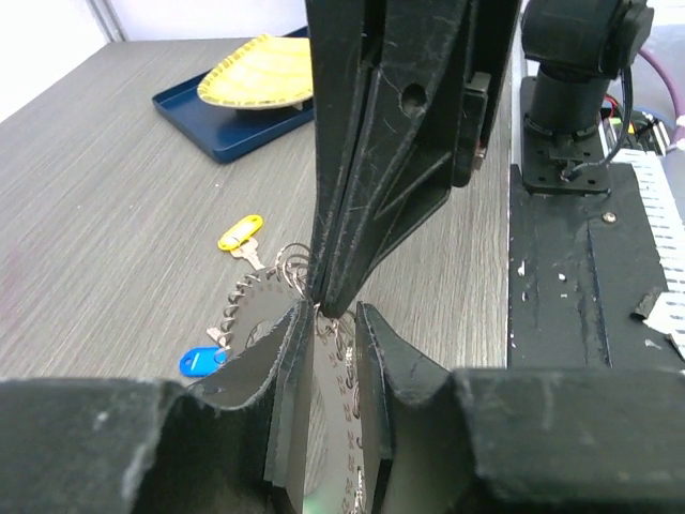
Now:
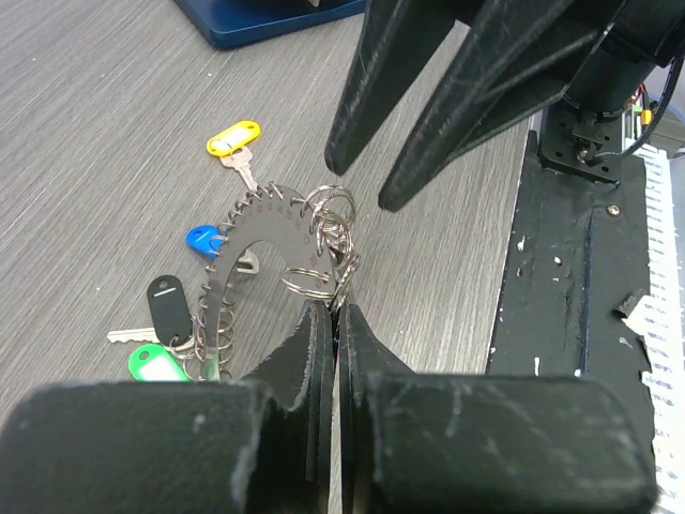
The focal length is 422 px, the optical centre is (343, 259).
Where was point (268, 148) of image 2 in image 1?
[271, 234]
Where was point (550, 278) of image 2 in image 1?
[558, 296]
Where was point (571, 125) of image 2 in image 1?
[547, 151]
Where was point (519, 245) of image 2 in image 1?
[520, 271]
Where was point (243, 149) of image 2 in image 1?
[250, 240]
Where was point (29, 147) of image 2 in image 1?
[76, 276]
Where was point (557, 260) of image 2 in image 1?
[561, 277]
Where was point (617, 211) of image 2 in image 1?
[613, 217]
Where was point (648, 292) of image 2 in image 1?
[665, 289]
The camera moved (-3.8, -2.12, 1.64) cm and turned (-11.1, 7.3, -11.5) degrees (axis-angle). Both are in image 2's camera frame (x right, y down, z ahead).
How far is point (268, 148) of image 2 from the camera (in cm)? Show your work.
Match in image 1: (271, 234)
Lens distortion: small
Corrected for the turn = (271, 234) rotated by (11.1, -7.3, 11.5) degrees = (226, 128)
Parallax in x = 226 - 268 = -42 px
Pixels from centre = 226 - 343 = -117 px
Depth = (focal length × move right - pixels from centre × move ahead) / parallax = (422 × (-3.8) - (-117) × 1.64) / (-42) = (-1603.6 - (-191.88)) / (-42) = -1411.72 / (-42) = 33.6 cm
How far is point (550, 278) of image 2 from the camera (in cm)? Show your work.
Match in image 1: (558, 296)
Lens distortion: small
Corrected for the turn = (558, 296) rotated by (11.1, -7.3, 11.5) degrees = (490, 249)
Parallax in x = 490 - 550 = -60 px
Pixels from centre = 490 - 343 = 147 px
Depth = (focal length × move right - pixels from centre × move ahead) / parallax = (422 × (-3.8) - 147 × 1.64) / (-60) = (-1603.6 - 241.08) / (-60) = -1844.68 / (-60) = 30.7 cm
